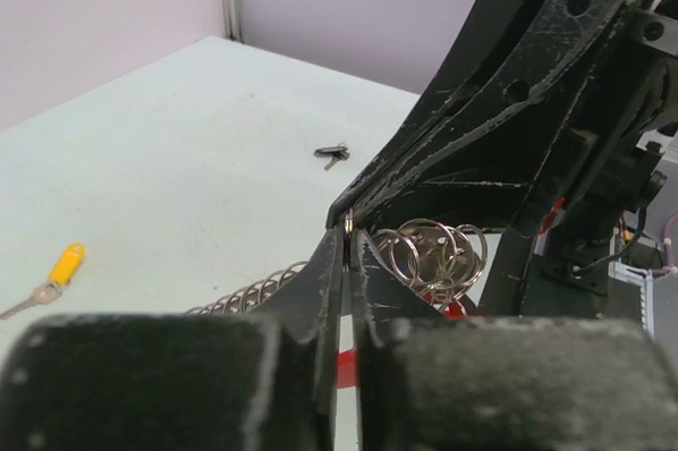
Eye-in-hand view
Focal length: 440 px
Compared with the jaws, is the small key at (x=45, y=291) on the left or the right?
left

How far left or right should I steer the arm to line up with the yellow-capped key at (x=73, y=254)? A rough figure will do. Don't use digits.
left: two hundred eighty-five millimetres

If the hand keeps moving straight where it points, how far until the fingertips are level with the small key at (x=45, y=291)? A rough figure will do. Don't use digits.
one hundred fourteen millimetres

